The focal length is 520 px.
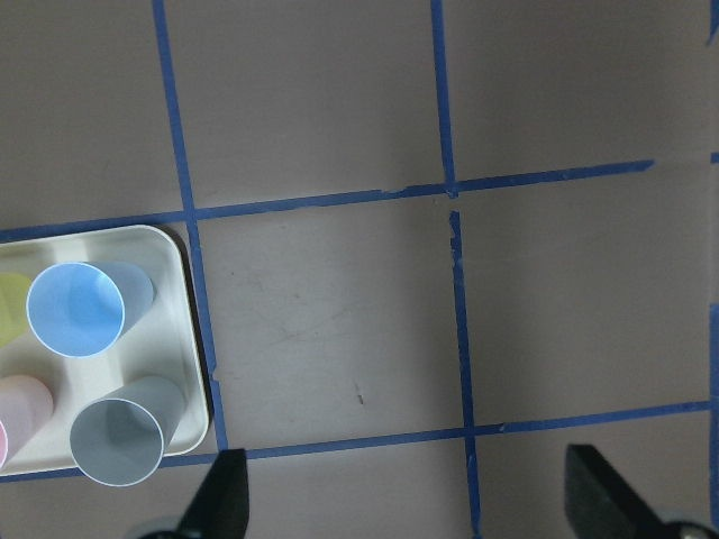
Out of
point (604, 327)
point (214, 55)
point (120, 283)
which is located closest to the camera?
point (120, 283)

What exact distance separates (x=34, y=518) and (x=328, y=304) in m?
0.37

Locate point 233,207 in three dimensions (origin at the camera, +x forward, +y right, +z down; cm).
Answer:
(47.8, -12.1, -5.7)

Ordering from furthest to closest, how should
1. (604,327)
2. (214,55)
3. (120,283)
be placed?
1. (604,327)
2. (214,55)
3. (120,283)

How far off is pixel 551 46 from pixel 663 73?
0.344 ft

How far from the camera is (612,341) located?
1.634 feet

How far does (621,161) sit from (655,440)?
277mm

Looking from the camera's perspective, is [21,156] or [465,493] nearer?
[21,156]

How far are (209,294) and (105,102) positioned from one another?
195mm

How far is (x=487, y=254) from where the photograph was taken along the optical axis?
0.48m

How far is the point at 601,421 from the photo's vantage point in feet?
1.67

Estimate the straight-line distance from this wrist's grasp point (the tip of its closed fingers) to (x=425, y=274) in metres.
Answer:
0.34

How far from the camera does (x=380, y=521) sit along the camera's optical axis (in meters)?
0.52

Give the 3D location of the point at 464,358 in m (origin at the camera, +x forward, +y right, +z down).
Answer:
(0.499, 0.096, 0.087)

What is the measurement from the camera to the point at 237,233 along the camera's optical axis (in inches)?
18.95

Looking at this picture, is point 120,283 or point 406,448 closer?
point 120,283

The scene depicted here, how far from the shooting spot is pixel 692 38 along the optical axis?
0.46m

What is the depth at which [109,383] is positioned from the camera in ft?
1.64

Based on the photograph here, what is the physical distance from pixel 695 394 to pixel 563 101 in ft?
1.02

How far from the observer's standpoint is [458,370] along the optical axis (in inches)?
19.72

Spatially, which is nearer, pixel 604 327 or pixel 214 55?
pixel 214 55

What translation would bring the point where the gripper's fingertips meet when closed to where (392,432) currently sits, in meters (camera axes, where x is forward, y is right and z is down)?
(0.349, 0.016, 0.103)

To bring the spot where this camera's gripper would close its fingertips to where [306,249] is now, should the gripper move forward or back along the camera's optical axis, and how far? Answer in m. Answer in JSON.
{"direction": "forward", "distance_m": 0.323}

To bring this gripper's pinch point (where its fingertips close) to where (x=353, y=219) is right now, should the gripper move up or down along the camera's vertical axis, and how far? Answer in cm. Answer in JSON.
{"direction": "up", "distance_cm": 10.4}

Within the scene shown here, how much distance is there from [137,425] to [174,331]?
3.75 inches

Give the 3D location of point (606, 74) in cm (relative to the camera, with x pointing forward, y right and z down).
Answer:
(46.4, 21.6, -17.4)

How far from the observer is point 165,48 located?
458mm
